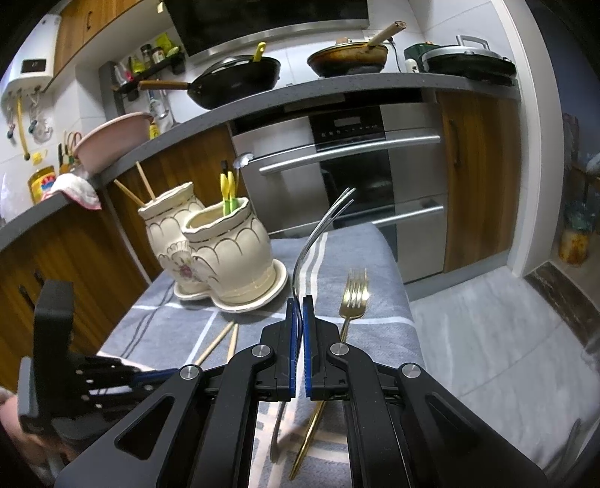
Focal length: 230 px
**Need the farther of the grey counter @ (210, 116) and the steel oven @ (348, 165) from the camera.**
It's the steel oven.

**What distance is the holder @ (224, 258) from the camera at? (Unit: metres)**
0.213 metres or so.

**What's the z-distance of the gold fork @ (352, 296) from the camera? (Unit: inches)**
That's 9.3 inches.

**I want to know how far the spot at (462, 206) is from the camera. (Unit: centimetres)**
63.1 centimetres from the camera.

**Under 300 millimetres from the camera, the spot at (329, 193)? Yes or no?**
No.

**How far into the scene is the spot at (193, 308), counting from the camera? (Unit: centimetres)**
I'd say 29.4 centimetres.

